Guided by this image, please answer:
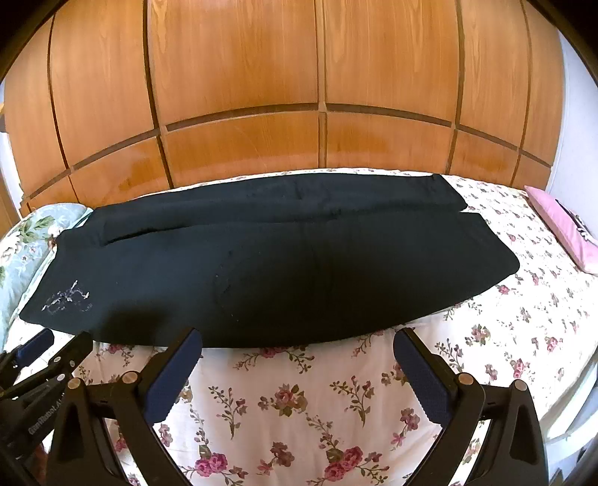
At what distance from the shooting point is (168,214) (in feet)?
1.071

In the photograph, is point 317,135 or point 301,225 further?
point 317,135

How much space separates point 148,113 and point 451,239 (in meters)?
0.664

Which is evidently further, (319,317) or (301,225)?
(301,225)

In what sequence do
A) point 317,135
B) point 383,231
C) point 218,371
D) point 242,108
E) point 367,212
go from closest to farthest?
point 218,371 → point 383,231 → point 367,212 → point 242,108 → point 317,135

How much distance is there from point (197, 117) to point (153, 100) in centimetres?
13.1

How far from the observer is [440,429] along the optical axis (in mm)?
120

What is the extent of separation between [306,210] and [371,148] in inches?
12.28

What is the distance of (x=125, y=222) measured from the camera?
1.048 ft

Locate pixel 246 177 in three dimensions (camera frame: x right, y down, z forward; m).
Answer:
(-0.112, -0.186, 0.483)

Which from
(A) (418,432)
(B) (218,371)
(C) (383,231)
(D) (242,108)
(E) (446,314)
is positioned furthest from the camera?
(D) (242,108)

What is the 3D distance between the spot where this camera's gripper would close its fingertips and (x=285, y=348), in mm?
79

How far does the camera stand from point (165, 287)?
0.244m

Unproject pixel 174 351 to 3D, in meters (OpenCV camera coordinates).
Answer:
(-0.052, 0.039, 0.082)

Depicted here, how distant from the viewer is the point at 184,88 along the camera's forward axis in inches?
14.05

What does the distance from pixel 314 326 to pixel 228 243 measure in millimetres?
163

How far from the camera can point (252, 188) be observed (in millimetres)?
385

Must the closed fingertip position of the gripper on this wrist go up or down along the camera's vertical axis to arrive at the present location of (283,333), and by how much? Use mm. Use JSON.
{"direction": "down", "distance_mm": 30}

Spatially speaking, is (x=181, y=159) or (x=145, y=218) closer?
(x=145, y=218)

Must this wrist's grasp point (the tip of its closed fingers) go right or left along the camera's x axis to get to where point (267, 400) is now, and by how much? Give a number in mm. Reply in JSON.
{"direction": "left", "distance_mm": 25}

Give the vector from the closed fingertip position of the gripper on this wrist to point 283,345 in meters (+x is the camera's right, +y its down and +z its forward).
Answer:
(-0.013, 0.040, 0.067)

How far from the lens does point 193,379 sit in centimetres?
16.8

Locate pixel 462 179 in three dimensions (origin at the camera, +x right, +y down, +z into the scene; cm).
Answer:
(46.2, -22.6, 48.7)

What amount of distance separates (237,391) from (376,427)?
0.116 meters

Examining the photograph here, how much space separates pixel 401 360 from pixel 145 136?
2.085ft

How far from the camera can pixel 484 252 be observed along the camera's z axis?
260 mm

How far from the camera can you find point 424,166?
0.533 metres
